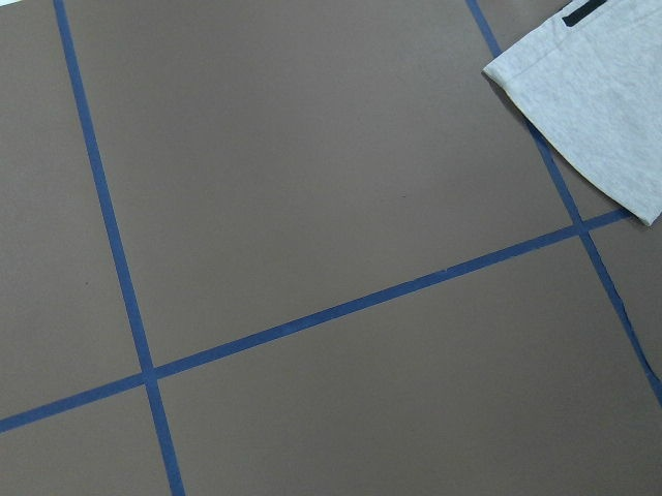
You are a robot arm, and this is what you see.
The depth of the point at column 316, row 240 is 435 mm.
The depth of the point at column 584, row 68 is 481 mm.
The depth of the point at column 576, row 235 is 444 mm.
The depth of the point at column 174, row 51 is 474 mm.
